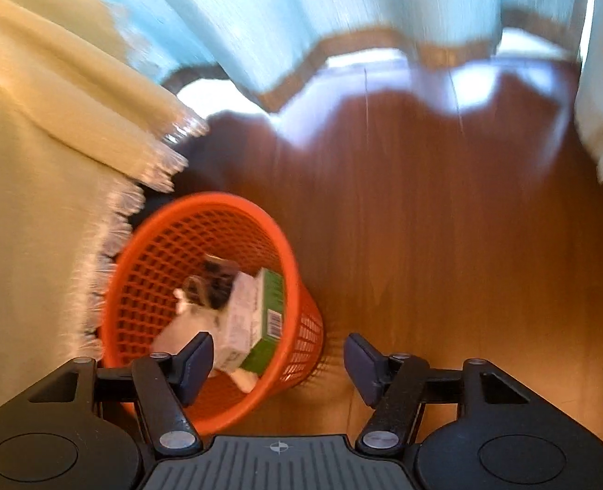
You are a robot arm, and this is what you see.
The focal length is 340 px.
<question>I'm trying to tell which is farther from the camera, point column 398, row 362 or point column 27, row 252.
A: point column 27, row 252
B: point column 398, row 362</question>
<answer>A</answer>
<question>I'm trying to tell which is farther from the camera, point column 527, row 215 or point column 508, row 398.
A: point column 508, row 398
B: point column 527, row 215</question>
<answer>B</answer>
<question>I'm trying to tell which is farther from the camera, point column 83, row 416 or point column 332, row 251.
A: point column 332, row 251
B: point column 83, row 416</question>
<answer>A</answer>
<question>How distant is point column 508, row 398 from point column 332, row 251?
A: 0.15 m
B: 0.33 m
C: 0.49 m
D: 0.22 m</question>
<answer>B</answer>
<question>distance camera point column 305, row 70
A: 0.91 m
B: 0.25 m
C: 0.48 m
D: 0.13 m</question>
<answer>C</answer>
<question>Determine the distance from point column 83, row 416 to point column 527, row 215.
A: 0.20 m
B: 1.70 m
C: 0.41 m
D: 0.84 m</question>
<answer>C</answer>
